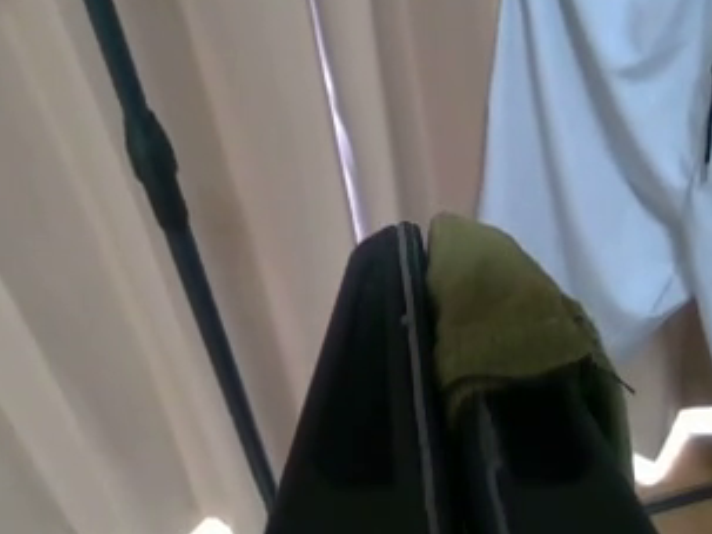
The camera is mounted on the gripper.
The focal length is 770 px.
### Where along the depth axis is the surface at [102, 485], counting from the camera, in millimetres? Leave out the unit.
1128

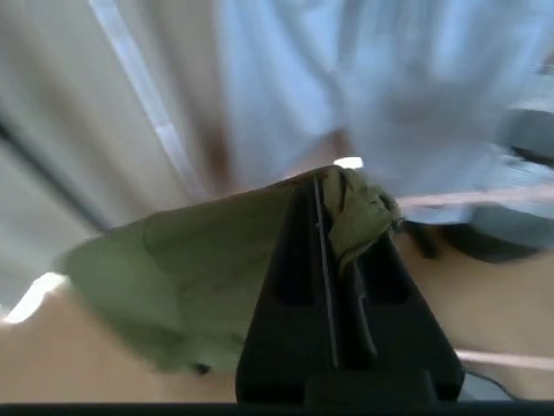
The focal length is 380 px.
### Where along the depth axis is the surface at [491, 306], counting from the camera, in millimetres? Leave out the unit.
1042

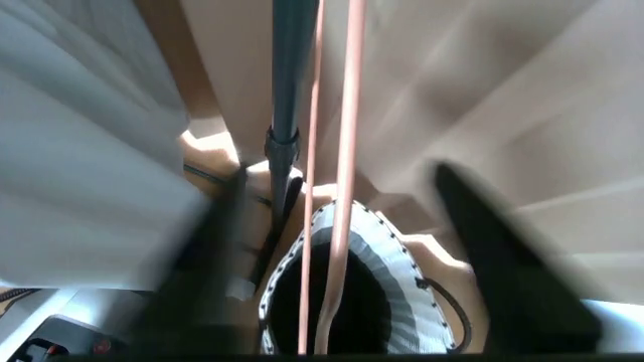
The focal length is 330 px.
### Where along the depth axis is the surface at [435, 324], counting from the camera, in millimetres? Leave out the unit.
643

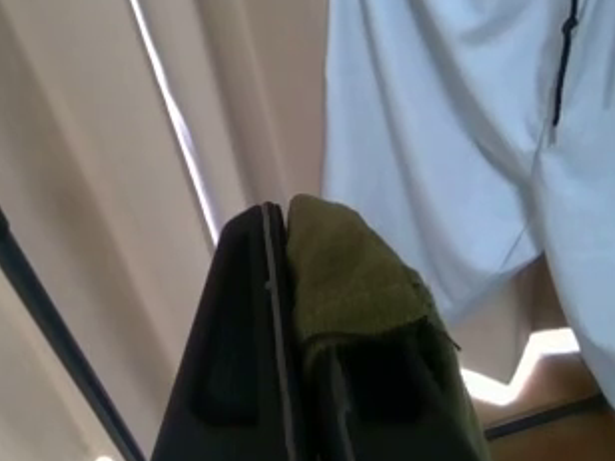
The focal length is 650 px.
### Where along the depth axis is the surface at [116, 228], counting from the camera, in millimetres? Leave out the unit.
826

